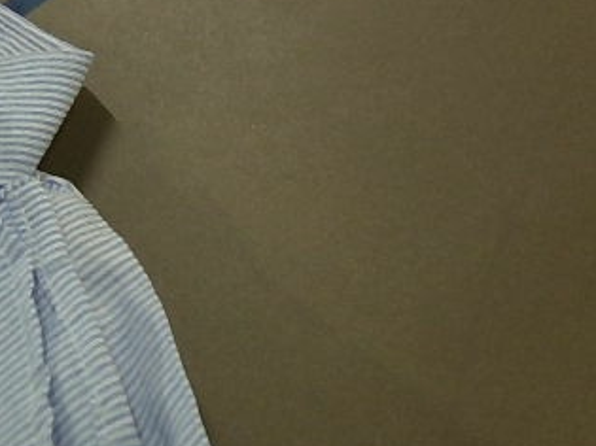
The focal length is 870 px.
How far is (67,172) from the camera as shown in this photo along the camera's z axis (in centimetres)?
25.4

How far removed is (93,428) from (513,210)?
0.122m

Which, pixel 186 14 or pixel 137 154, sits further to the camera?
pixel 186 14

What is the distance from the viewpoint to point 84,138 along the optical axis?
25.9cm

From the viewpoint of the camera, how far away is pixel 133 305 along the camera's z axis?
9.01 inches

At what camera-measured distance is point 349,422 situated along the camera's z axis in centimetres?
21.7

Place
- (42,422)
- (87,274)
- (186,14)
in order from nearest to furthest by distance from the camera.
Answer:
(42,422) → (87,274) → (186,14)

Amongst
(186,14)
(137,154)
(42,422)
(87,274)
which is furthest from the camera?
(186,14)

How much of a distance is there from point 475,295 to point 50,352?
11.0 centimetres

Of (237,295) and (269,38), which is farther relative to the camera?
(269,38)

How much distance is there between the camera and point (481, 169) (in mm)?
244

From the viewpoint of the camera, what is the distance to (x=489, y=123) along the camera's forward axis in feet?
0.817

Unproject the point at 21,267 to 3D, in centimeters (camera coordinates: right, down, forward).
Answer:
(-7.5, 1.2, 23.1)

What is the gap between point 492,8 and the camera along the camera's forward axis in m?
0.265

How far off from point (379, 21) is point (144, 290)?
107 millimetres

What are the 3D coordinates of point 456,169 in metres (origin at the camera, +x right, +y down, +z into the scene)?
(0.042, -0.014, 0.244)

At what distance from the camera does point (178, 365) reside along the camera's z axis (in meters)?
0.220

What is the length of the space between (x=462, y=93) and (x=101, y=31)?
0.112 m

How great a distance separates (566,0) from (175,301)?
14.0cm

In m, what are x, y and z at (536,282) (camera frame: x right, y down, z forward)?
(0.059, 0.015, 0.229)

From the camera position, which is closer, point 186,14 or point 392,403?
point 392,403

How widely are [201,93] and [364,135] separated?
0.050 m

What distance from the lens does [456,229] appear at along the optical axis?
9.32 inches
